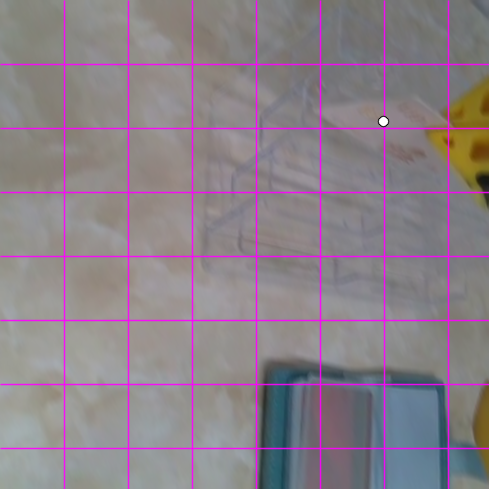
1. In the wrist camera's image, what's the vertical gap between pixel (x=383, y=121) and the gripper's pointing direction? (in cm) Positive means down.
-1.4
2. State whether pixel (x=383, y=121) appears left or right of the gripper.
right
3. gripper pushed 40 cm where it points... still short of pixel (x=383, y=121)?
no
